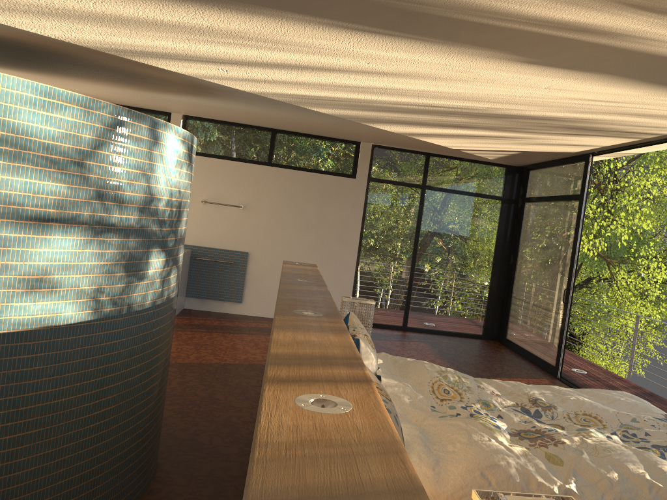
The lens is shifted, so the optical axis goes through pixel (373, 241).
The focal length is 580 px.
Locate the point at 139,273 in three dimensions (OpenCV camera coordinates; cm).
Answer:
(-97, 13, 238)

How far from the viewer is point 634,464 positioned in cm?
228

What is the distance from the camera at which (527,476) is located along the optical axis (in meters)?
2.04

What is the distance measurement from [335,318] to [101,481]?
1.15 metres

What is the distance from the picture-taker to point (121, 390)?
2.37 metres

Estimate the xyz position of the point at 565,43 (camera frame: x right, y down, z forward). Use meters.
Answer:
(0.66, -0.68, 1.99)

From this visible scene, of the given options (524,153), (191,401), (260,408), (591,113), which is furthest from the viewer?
(524,153)

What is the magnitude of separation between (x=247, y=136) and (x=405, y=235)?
248 cm

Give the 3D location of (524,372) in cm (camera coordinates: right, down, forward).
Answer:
(168, 146, 641)

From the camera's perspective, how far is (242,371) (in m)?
4.98

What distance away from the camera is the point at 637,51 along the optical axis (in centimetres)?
212

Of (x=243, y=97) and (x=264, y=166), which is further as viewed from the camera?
(x=264, y=166)

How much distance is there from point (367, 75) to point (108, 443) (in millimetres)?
1845

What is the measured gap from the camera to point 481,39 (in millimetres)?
1922

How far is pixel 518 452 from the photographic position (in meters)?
2.22

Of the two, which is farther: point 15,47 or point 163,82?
point 163,82

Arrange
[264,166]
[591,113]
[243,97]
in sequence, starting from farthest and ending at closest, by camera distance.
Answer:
[264,166] → [591,113] → [243,97]

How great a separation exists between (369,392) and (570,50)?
4.66ft

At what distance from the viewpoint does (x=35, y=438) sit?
6.61 feet

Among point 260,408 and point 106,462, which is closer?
point 260,408

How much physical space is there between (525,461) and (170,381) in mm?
3138

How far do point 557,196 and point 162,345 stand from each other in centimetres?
534

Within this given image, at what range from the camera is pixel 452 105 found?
315 centimetres
